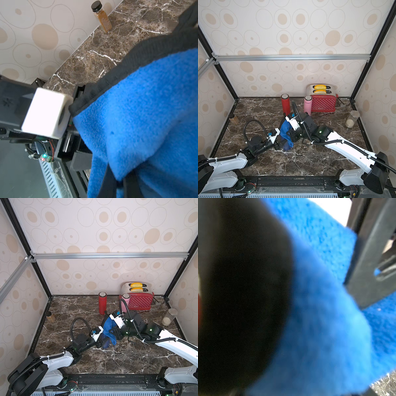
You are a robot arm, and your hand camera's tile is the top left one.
how far away is the point at (x=70, y=189) from the camera in this shot
(in inches) Leave out the unit. Answer: 14.1
Figure out whether the point at (x=35, y=131) or the point at (x=36, y=15) is nearer the camera. Answer: point at (x=35, y=131)
Which would the camera see as farther away: the point at (x=173, y=6) or the point at (x=111, y=90)? Answer: point at (x=173, y=6)
Find the distance between the point at (x=88, y=6) and the camera. (in inches) Leave out the unit. Answer: 22.4
the depth at the point at (x=148, y=69) in inches? Leave out the unit. Answer: 2.1
Could you tell me how far apart the point at (x=70, y=189) and the point at (x=111, y=90) really are in inches? Leave out the unit. Answer: 15.6
